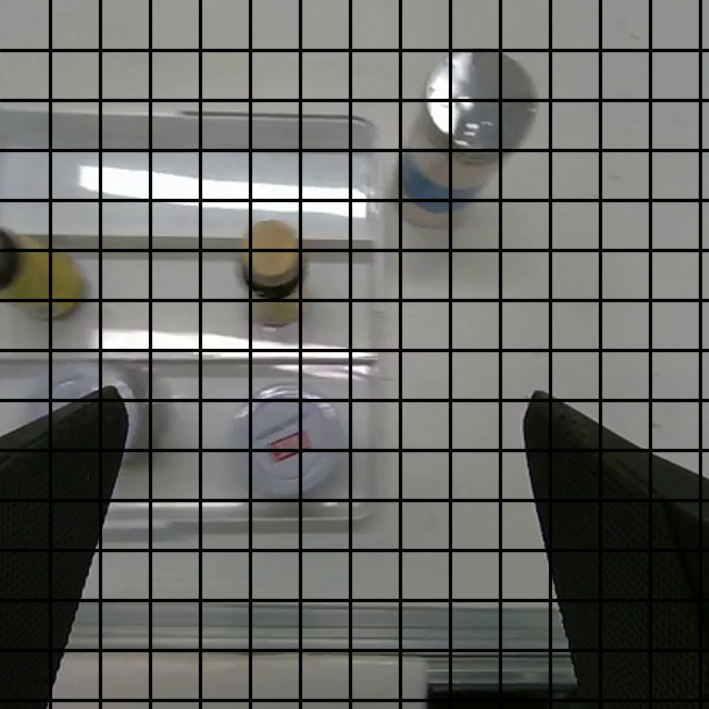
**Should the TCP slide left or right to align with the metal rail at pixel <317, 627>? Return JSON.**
{"value": "left"}

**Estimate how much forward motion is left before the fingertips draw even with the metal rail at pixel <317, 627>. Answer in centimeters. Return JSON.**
{"value_cm": 5.0}

